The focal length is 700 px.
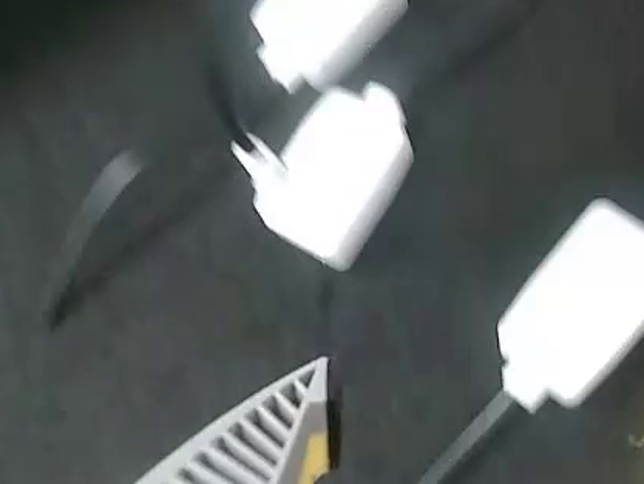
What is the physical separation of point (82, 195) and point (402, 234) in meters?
0.12

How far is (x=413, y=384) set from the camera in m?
0.21

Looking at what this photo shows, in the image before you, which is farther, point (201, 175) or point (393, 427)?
point (201, 175)

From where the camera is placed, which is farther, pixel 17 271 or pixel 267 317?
pixel 17 271

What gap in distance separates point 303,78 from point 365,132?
0.155 feet

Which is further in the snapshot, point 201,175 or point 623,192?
point 201,175

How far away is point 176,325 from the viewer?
0.779ft

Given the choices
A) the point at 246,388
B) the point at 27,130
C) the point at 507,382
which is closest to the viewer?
the point at 507,382

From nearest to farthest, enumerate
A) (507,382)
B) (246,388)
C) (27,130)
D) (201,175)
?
(507,382), (246,388), (201,175), (27,130)

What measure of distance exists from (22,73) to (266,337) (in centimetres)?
15.0

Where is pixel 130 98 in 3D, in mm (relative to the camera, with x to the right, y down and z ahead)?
(-71, -53, 268)

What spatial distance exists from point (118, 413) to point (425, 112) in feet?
0.47

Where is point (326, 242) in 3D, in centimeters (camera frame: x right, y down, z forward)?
(0.1, 0.0, 22.1)

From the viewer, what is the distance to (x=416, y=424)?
0.679 feet

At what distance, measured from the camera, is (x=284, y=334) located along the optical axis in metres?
0.23

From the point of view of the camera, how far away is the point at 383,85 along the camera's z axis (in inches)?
9.41

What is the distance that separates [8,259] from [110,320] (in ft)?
0.16

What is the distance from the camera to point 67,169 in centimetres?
26.7

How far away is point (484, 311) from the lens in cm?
20.9

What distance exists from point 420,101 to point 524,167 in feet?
0.14

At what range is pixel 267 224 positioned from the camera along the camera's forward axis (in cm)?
23.5

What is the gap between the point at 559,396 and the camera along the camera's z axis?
18.4 cm

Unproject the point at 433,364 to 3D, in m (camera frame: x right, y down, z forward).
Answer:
(0.034, 0.037, 0.210)
